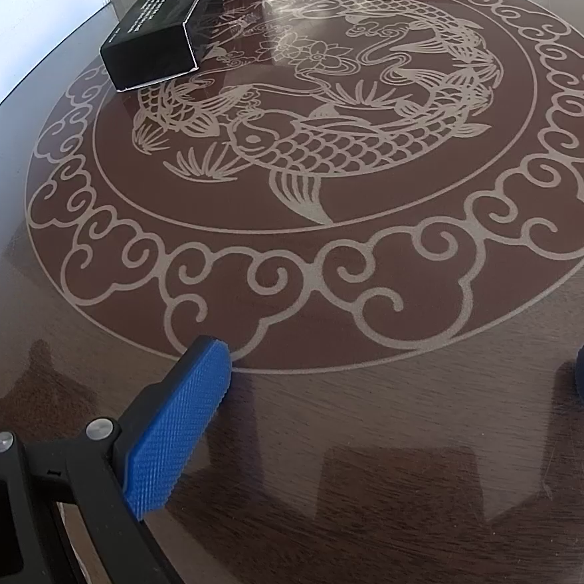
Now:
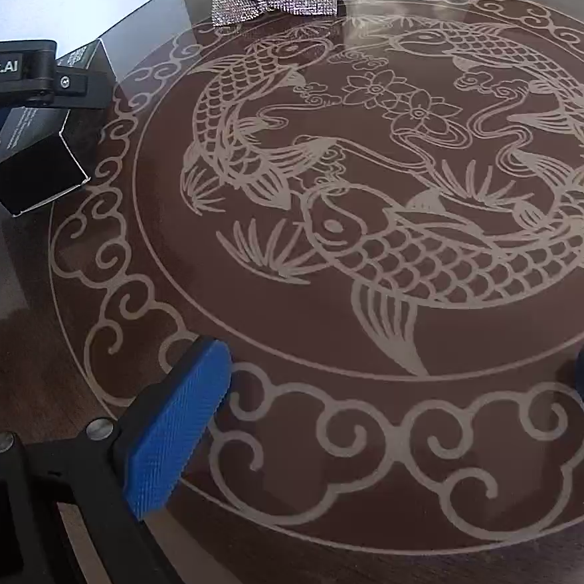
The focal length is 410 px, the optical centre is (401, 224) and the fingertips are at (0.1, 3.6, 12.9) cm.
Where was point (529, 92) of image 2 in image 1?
[409, 29]
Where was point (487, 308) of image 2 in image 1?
[377, 171]
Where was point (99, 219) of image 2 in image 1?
[68, 179]
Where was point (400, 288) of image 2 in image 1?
[307, 169]
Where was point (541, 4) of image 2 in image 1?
out of view
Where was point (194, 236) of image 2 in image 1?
[146, 169]
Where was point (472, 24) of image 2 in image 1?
out of view
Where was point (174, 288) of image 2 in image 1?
[132, 207]
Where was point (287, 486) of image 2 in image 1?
[227, 329]
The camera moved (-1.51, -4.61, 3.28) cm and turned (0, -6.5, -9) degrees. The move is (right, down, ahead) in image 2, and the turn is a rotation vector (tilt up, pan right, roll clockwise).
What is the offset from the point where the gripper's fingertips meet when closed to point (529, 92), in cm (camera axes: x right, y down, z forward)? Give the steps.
In image 1: (409, 29)
Lens distortion: too large to triangulate
Estimated depth: about 19.0 cm
Right of the camera: about 6.4 cm
Down from the camera: about -6.6 cm
Offset = (right, down, depth) - fingertips = (6.4, -6.6, 19.0) - (0.1, 3.6, 12.9) = (6.3, -10.2, 6.1) cm
If I closed now, would that point be between the fingertips? no
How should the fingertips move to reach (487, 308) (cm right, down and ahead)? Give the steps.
In image 1: (377, 171)
Lens distortion: small
Corrected for the turn = (377, 171) rotated by (0, 6.5, 9) degrees = (432, 171)
Disparity in y = 171 - 308 = -137 px
Pixels from centre = 171 - 224 = -53 px
Depth = (focal length * move down - pixels from centre * move ahead) / disparity = (410 * (-4.61) - (-53) * 3.28) / (-137) = (-1890.1 - (-173.84)) / (-137) = -1716.26 / (-137) = 12.5 cm
Right of the camera: about 2.8 cm
Down from the camera: about 2.7 cm
Offset = (right, down, depth) - fingertips = (2.8, 2.7, 12.5) - (0.1, 3.6, 12.9) = (2.7, -0.9, -0.4) cm
If I closed now, would that point be between the fingertips? maybe
